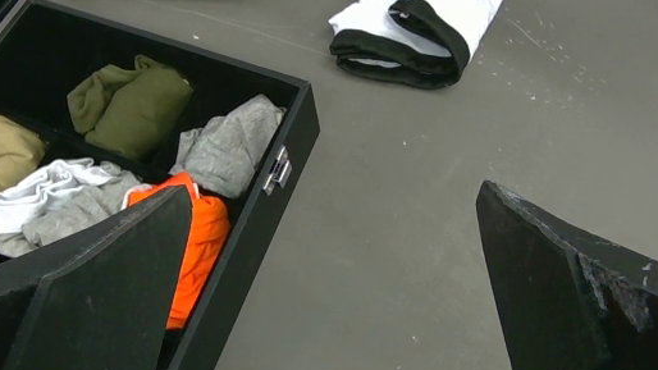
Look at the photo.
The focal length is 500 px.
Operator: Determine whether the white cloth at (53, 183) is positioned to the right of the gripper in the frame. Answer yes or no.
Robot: No.
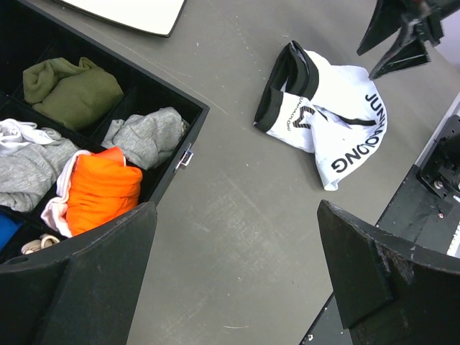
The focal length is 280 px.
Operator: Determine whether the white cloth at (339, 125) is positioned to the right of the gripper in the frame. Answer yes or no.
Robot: Yes.
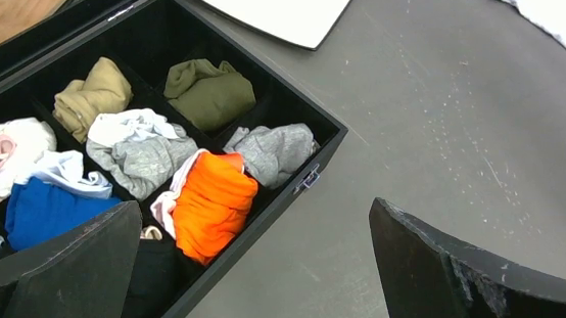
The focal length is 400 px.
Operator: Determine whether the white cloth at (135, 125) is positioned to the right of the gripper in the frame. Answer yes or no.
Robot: No.
